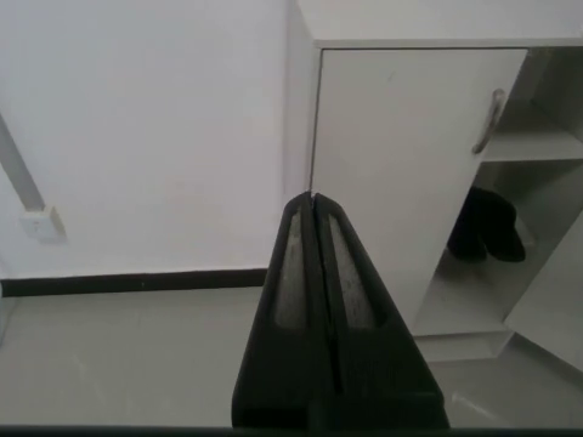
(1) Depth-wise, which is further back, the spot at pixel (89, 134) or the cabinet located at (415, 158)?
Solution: The spot at pixel (89, 134)
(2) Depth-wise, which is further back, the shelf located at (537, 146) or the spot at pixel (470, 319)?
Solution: The spot at pixel (470, 319)
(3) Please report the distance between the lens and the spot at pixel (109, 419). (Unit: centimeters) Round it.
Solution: ~85 cm
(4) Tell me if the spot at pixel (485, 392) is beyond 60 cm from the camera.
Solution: Yes
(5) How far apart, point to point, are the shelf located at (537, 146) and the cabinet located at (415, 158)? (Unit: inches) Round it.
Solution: ~11 in
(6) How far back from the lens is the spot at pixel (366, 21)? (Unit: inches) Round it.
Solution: ~19 in
